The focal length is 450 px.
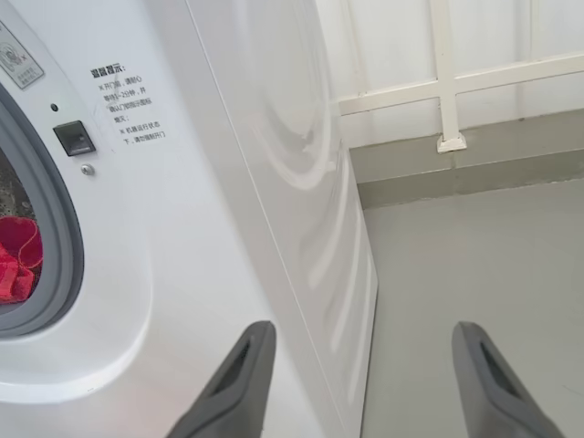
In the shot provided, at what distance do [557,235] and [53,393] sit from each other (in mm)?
799

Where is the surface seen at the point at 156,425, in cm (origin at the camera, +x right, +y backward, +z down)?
(-13.9, -46.1, 21.3)

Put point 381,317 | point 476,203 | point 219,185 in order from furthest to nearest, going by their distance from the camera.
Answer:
point 476,203
point 381,317
point 219,185

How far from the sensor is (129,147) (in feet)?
0.97

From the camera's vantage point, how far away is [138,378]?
0.42 m

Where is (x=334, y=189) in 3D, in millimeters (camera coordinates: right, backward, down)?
(55, -577, -37)

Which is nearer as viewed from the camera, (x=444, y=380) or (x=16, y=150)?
(x=16, y=150)

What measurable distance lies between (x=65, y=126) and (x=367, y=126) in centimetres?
91.9

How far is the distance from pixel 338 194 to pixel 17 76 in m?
0.38

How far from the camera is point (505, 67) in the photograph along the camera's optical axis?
3.154 ft

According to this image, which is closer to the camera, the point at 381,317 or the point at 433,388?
the point at 433,388

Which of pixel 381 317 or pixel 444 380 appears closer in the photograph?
pixel 444 380

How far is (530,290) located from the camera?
0.68 meters

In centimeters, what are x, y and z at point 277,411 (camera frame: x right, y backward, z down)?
(-1.3, -40.6, 17.9)

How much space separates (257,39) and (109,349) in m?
0.31

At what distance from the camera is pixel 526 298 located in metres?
0.66

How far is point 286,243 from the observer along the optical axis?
1.285 ft

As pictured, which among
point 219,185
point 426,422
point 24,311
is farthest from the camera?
point 426,422

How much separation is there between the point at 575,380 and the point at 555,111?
0.79m

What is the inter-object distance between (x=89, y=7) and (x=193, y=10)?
0.203ft

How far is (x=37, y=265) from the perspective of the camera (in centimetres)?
50.5

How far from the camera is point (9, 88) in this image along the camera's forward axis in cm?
31.7

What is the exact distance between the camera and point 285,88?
443 millimetres
